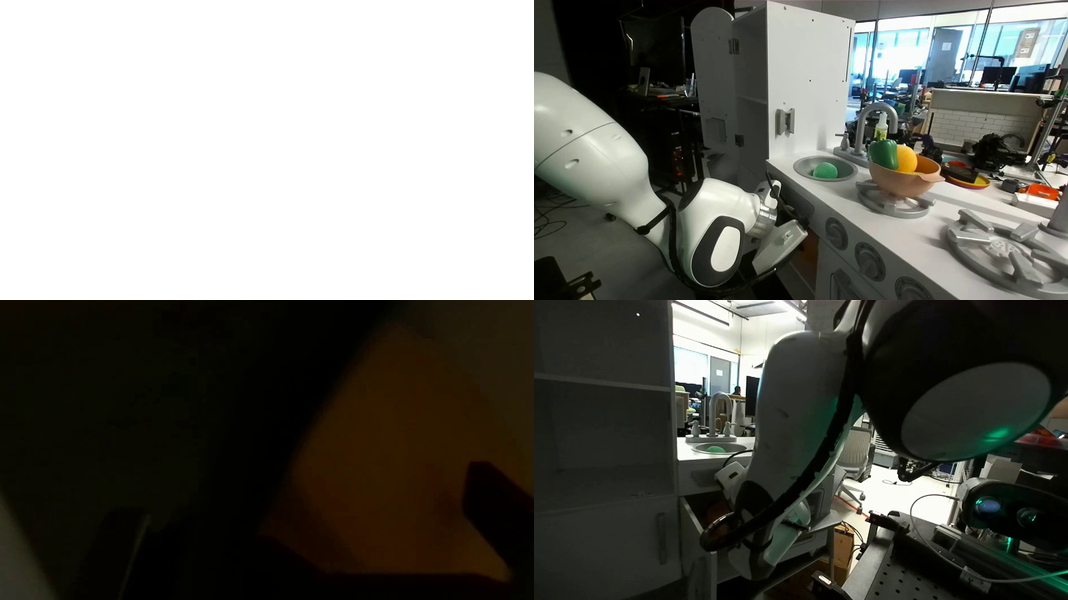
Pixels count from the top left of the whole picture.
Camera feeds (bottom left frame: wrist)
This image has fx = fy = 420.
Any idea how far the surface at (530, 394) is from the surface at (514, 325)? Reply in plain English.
29 millimeters or so.
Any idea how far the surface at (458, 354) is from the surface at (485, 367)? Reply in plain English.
13 millimeters or so.
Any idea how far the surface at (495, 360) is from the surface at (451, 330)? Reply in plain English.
23 millimeters or so.
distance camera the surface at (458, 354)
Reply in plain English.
That's 181 millimeters.
